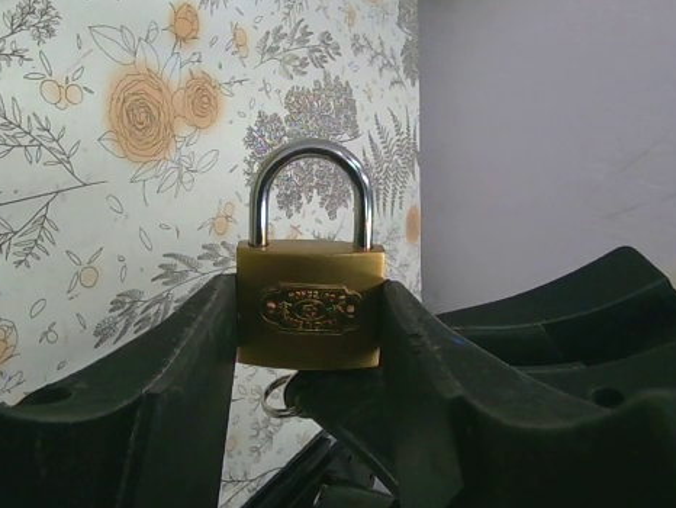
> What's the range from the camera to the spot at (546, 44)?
I'd estimate 21.1 inches.
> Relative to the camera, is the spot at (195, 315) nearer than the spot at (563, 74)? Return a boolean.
True
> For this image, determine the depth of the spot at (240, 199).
12.8 inches from the camera.
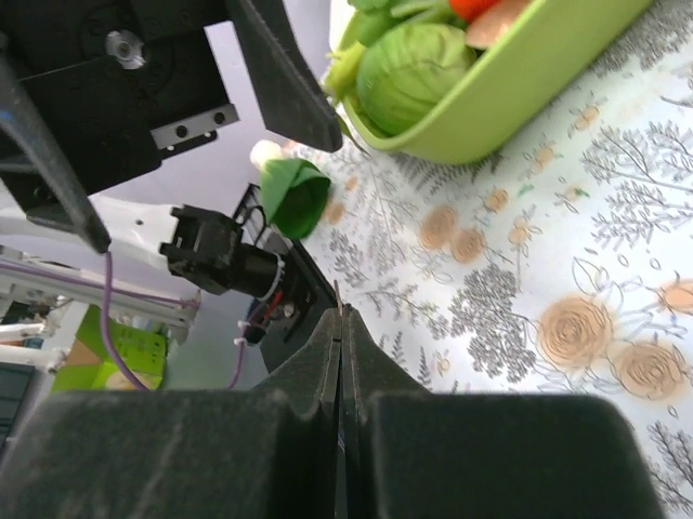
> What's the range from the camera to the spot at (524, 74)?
I'd estimate 10.0 inches.
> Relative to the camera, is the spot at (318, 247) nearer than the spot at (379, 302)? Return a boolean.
False
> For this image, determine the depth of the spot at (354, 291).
16.5 inches from the camera.
